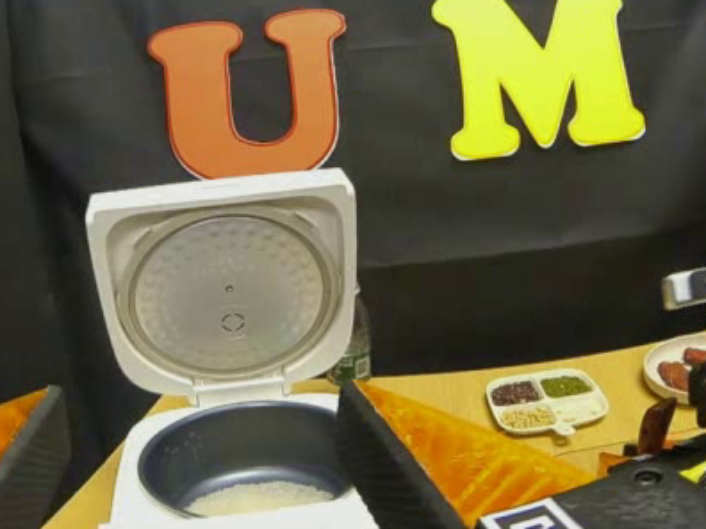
Guess how far the rice cooker at pixel column 246, row 494 is from the lens.
About 51.3 cm.

please estimate depth for the spot at column 375, row 111
About 81.6 cm.

What's the camera depth reading for the spot at column 238, row 284?
About 49.6 cm.

The spot at column 323, row 339 is how far from the camera?
About 55.0 cm.

distance from camera to the spot at column 603, row 150?
About 85.5 cm.

Please report the distance between the lens and the spot at column 66, row 148.
About 80.2 cm.

